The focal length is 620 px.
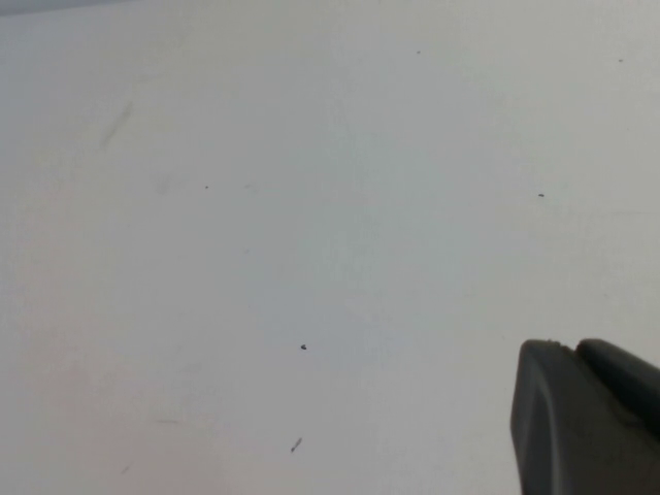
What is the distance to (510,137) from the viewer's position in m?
0.346

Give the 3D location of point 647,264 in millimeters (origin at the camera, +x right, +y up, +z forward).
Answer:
(139, -4, 271)

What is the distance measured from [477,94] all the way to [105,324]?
25.1 cm

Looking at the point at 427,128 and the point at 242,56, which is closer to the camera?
the point at 427,128

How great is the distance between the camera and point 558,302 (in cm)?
26.3

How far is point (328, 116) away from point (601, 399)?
0.319 m

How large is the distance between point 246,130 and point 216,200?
2.60 inches

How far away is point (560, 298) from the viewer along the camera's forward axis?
0.264 meters

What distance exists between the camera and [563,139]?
0.339m

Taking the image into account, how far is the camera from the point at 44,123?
427 millimetres

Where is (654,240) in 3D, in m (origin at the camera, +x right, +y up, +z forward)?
(0.146, 0.007, 0.280)

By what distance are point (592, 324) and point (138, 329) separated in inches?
7.73

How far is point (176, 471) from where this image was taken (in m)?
0.235

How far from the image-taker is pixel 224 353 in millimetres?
270

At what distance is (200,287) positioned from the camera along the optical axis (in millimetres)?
300

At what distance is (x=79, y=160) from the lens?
39.1cm

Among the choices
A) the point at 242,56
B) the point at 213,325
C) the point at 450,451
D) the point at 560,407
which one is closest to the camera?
the point at 560,407

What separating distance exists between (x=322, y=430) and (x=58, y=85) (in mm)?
354

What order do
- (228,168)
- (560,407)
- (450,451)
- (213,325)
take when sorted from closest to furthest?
(560,407) < (450,451) < (213,325) < (228,168)

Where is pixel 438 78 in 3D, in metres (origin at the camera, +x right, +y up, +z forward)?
(0.072, 0.113, 0.399)

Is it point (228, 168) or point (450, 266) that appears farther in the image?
point (228, 168)

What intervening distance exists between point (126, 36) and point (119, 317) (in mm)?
299
